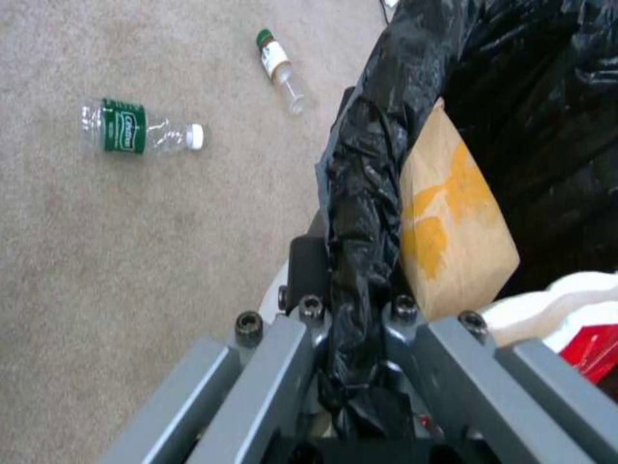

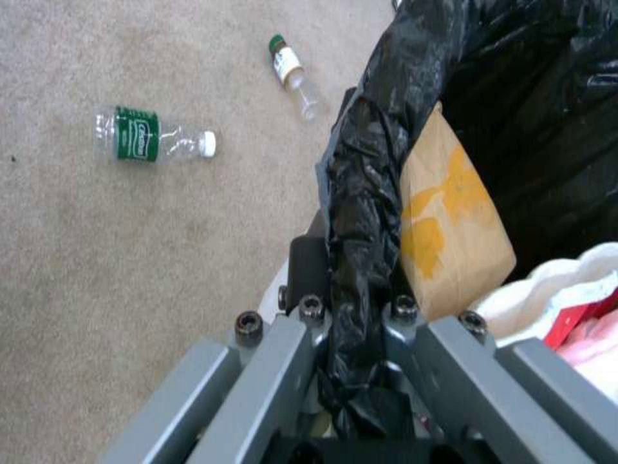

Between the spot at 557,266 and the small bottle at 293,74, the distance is 65 cm.
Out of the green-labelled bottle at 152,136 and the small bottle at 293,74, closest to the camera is the green-labelled bottle.
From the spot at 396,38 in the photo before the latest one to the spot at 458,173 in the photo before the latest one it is 6 cm.
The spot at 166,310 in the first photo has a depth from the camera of 45 cm.
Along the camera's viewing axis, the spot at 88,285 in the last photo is 41 cm out.
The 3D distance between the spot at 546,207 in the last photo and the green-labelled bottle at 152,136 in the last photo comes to 48 cm.
